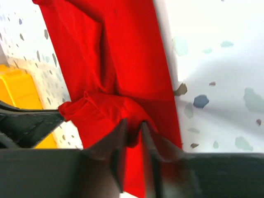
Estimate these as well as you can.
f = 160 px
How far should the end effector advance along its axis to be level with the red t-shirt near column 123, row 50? around 59 millimetres
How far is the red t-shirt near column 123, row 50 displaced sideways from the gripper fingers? left by 10 millimetres
